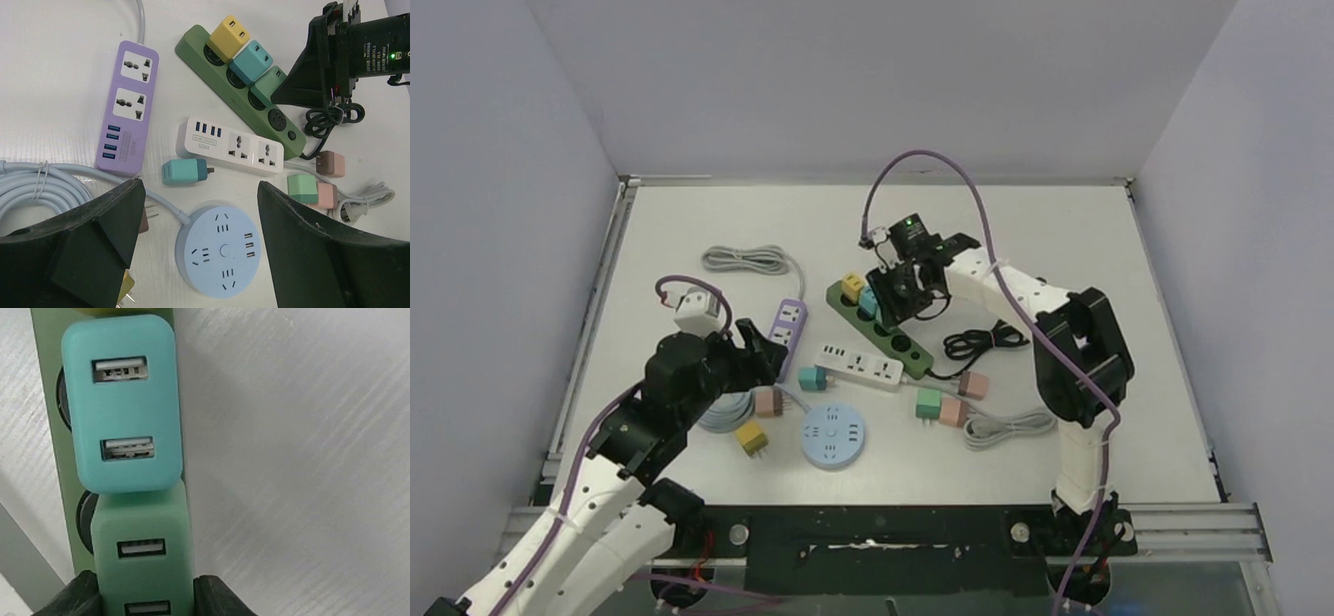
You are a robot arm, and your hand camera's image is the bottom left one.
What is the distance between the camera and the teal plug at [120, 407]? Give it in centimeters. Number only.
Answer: 10.3
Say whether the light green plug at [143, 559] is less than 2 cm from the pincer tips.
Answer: no
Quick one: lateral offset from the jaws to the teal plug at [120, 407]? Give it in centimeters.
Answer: 0.6 left
